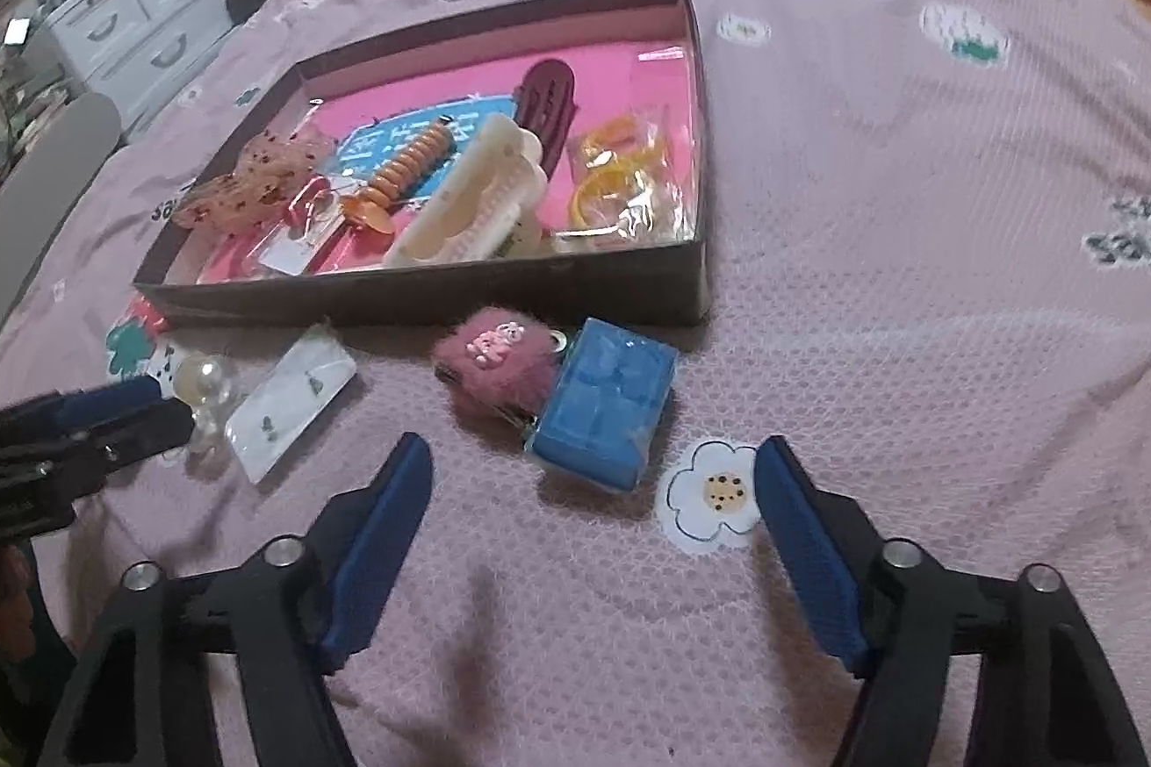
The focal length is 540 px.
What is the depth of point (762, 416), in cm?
15.5
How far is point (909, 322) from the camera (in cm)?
15.9
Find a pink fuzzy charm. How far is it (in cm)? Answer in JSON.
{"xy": [498, 366], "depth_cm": 15.7}
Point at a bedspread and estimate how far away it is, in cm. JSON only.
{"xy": [1000, 235], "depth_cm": 16.7}
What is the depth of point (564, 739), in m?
0.107
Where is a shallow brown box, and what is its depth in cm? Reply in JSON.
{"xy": [639, 283], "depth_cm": 17.0}
